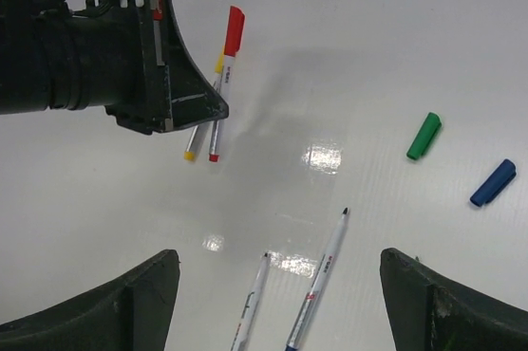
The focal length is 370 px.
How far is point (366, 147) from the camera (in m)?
0.339
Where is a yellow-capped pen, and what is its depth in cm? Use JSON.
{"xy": [198, 134], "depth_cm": 40.1}
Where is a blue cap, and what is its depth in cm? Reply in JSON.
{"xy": [501, 176], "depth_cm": 28.9}
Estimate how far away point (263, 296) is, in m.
0.336
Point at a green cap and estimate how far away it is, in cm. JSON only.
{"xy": [432, 124], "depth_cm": 31.5}
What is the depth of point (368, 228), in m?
0.321
